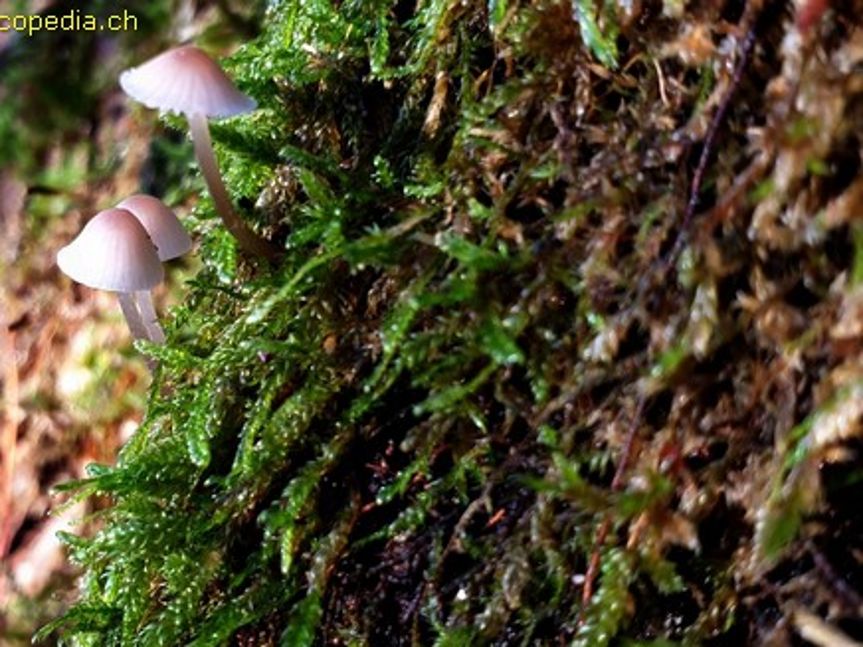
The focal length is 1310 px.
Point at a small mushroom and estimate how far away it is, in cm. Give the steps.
Location: (198, 103)
Endpoints: (165, 52), (266, 258)
Apparent size = sqrt((266 - 165)^2 + (258 - 52)^2) = 229 px
True size ≈ 2.5 cm
Distance from the camera = focal length * true size / apparent size = 1310 * 2.5 / 229 = 14.3 cm
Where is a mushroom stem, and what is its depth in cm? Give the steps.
Location: (222, 192)
Endpoints: (191, 115), (258, 256)
Apparent size = sqrt((258 - 191)^2 + (256 - 115)^2) = 156 px
True size ≈ 1.7 cm
Distance from the camera = focal length * true size / apparent size = 1310 * 1.7 / 156 = 14.3 cm
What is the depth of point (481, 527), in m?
0.123
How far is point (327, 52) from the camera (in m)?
0.145
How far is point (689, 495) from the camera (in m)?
0.115
